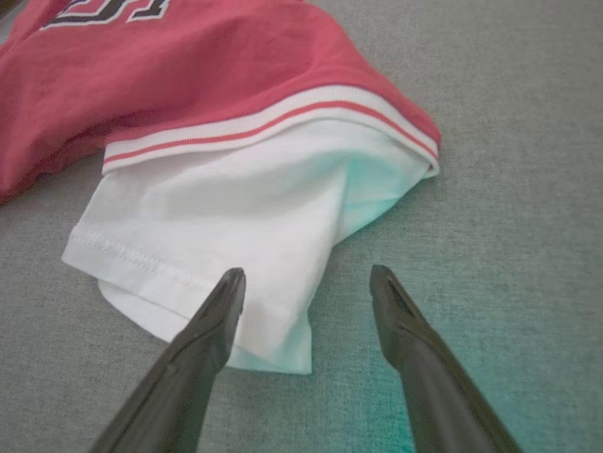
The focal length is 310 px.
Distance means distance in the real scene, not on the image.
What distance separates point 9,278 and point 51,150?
7.1cm

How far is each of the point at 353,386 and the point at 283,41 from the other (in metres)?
0.148

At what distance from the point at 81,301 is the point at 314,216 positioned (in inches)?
4.62

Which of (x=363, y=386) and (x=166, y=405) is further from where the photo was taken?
(x=363, y=386)

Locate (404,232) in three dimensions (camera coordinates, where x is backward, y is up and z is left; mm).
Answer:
(-129, -3, -43)

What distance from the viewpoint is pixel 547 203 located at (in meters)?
0.125

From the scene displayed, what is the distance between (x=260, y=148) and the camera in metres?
0.131

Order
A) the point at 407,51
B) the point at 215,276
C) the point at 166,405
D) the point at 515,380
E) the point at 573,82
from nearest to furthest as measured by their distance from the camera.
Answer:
1. the point at 166,405
2. the point at 515,380
3. the point at 215,276
4. the point at 573,82
5. the point at 407,51

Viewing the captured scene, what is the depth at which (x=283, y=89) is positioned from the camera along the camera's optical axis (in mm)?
141

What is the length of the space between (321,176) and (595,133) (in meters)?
0.127

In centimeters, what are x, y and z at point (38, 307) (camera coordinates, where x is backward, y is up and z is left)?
(-14.6, -3.9, 12.9)

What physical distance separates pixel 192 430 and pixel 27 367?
0.127 metres

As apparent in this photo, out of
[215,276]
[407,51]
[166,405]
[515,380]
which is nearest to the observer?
[166,405]

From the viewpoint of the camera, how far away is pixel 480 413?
57 millimetres

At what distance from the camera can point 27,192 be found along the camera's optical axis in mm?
182

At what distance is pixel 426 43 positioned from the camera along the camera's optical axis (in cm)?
18.7

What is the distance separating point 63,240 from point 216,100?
108 mm

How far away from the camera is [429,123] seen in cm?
14.1

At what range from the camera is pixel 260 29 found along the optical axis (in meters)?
0.145

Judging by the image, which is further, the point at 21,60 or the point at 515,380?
the point at 21,60

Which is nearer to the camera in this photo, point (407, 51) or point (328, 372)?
point (328, 372)

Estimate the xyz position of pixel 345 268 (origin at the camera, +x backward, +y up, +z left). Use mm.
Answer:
(-127, -17, -18)

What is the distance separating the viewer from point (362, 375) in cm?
10.8
